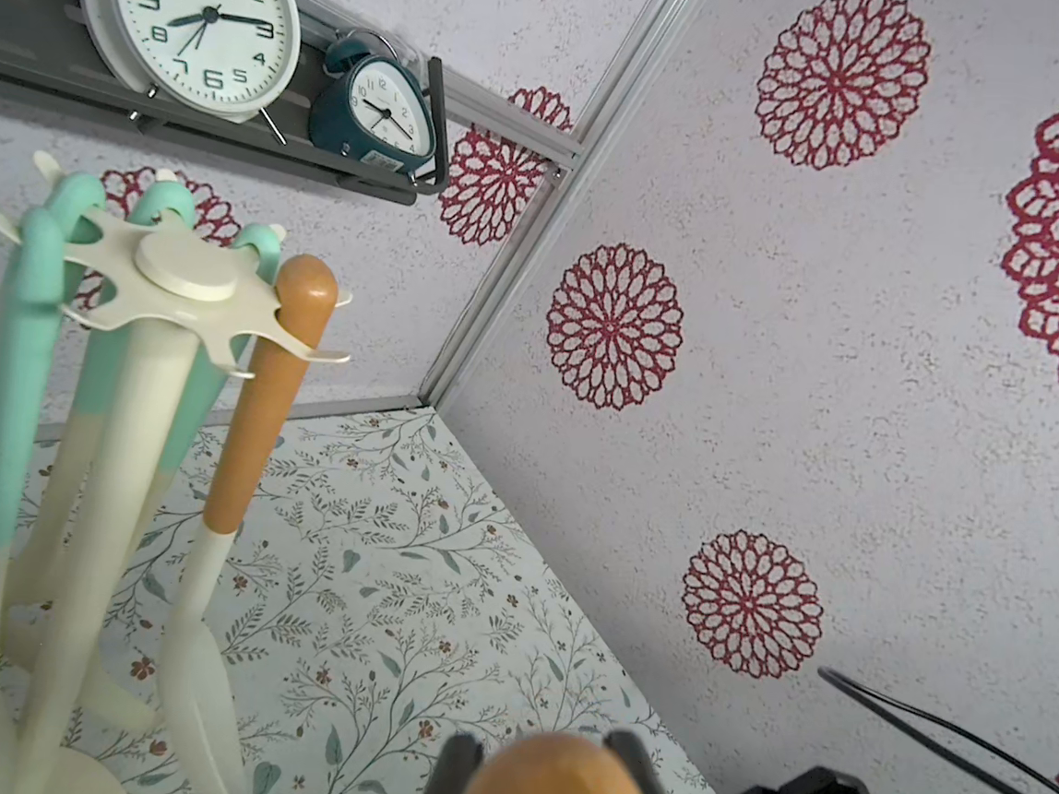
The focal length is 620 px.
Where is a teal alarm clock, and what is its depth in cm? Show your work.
Location: (370, 112)
Edge pixels: (364, 163), (392, 47)
Apparent size = sqrt((392 - 364)^2 + (163 - 47)^2) = 119 px
True size: about 9.6 cm
Distance = focal length * true size / apparent size = 620 * 9.6 / 119 = 50.0 cm
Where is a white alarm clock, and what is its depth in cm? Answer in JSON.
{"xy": [191, 16], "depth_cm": 34.7}
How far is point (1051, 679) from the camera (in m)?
0.602
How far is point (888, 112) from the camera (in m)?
0.626
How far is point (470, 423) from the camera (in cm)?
99.9
